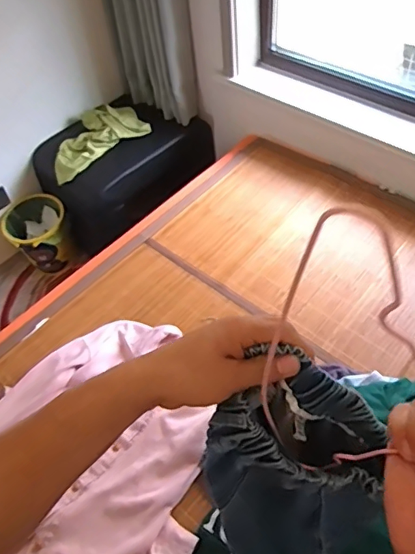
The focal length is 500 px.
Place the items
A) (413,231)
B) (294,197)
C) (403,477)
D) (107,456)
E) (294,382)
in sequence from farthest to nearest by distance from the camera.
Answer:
(294,197) > (413,231) > (107,456) > (294,382) > (403,477)

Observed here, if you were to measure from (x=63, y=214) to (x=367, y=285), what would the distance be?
109.1cm

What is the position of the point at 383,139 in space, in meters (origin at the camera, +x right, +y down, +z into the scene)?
(0.611, -0.478, 1.707)

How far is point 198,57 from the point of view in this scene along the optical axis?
1.810 meters

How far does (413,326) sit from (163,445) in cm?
67.5

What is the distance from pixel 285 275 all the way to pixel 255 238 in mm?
208

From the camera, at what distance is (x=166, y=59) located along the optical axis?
6.233 feet

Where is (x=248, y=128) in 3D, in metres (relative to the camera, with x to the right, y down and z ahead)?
(0.161, -0.577, 1.914)

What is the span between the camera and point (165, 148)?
179.3 centimetres

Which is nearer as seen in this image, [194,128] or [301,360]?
[301,360]

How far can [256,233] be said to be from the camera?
152.1cm

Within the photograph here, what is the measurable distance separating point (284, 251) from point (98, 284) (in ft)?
1.752

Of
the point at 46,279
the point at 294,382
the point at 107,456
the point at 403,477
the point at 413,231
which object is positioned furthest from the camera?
the point at 46,279

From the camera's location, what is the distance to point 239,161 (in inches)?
67.24

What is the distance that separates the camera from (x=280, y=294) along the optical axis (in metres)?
1.333

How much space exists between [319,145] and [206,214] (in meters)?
0.601

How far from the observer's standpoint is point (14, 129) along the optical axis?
5.679ft

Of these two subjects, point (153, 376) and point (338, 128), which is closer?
point (153, 376)

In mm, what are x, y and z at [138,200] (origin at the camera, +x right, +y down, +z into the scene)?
(-247, -277, 1786)

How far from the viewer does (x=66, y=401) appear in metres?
0.408

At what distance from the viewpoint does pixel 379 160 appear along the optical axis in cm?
175.5

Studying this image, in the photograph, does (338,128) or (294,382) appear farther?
(338,128)

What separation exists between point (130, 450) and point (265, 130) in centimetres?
129.7
